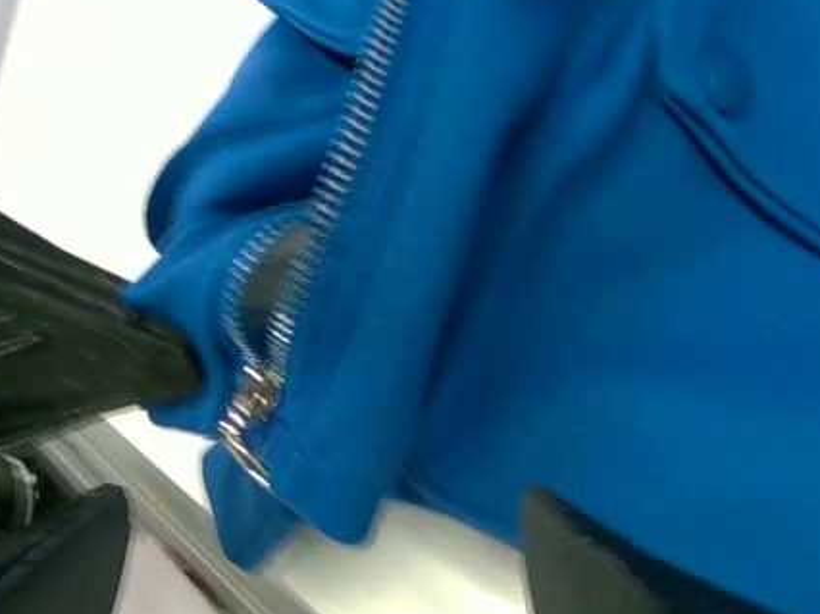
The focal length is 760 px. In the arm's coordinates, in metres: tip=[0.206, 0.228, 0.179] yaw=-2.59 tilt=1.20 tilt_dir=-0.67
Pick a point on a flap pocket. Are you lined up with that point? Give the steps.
Flap pocket: at (819, 195)
Going straight down, the gripper lands at: (640, 526)
Error right in the image ≈ 0.076 m
Error up in the image ≈ 0.078 m
Image right, in the arm's axes = (cos(yaw), sin(yaw)) = (cos(-2.59), sin(-2.59)) = (-0.852, -0.524)
Image up, in the arm's axes = (-sin(yaw), cos(yaw)) = (0.524, -0.852)
Move = error right * image right + error up * image up = 0.076 * (-0.852, -0.524) + 0.078 * (0.524, -0.852) = (-0.024, -0.106) m
Target = tip + move = (0.206, 0.228) + (-0.024, -0.106) = (0.182, 0.122) m
Distance to move = sqrt((-0.024)^2 + (-0.106)^2) = 0.109 m
Lined up (within 0.02 m)? 0.109 >= 0.02, so no
